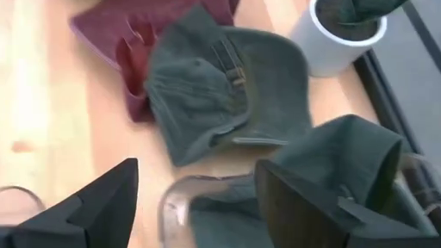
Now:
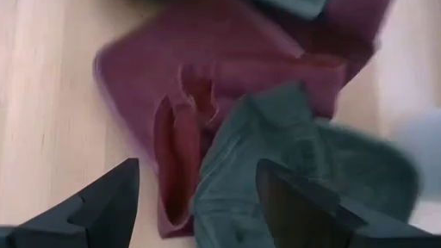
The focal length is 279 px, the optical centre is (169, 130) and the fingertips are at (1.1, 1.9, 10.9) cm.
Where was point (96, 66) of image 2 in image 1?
[72, 21]
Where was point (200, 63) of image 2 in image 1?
[139, 12]
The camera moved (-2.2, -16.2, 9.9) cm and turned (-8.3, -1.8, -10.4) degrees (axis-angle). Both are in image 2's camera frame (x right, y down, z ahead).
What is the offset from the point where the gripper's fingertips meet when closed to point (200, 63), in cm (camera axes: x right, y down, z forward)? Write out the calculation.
In image 1: (139, 12)
Lens distortion: small
Corrected for the turn = (139, 12) rotated by (8.3, 1.8, 10.4) degrees = (173, -42)
Parallax in y = -42 - 63 = -105 px
Pixels from centre = -42 - 130 = -172 px
Depth = (focal length * move down - pixels from centre * move ahead) / parallax = (279 * (-16.2) - (-172) * 9.9) / (-105) = (-4519.8 - (-1702.8)) / (-105) = -2817 / (-105) = 26.8 cm
Right of the camera = (x - centre x) * depth / focal length = (200 - 169) * 26.8 / 279 = 3.0 cm
Down from the camera = (y - centre y) * depth / focal length = (63 - 130) * 26.8 / 279 = -6.4 cm
Offset = (right, down, depth) - fingertips = (3.0, -6.4, 26.8) - (1.1, 1.9, 10.9) = (1.9, -8.3, 15.9) cm
Would closing now pinch that exact spot? no
